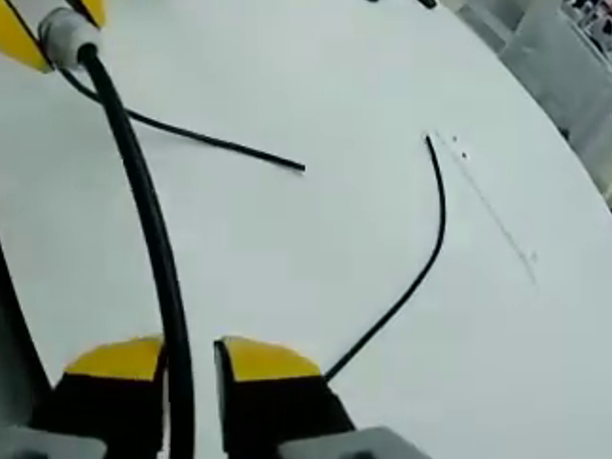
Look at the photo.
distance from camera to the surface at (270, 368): 10 centimetres
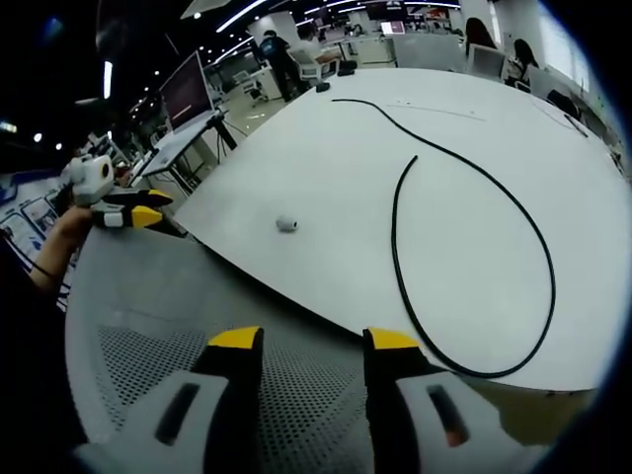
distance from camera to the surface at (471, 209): 24 centimetres
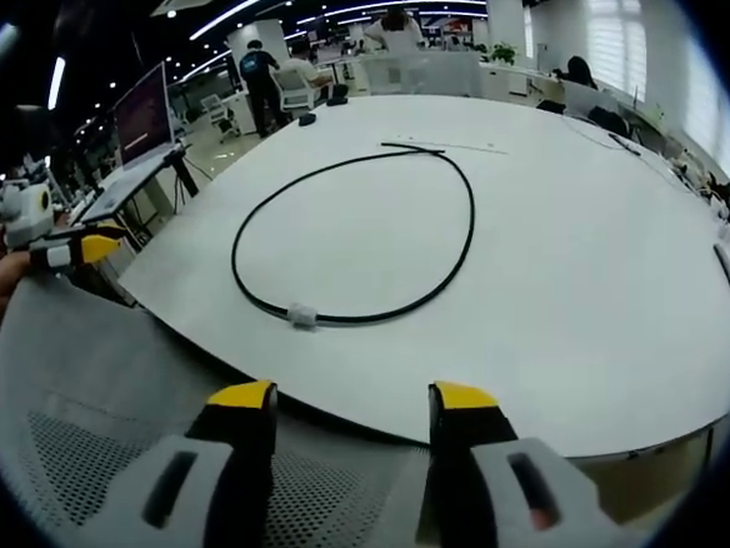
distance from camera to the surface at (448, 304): 27 centimetres
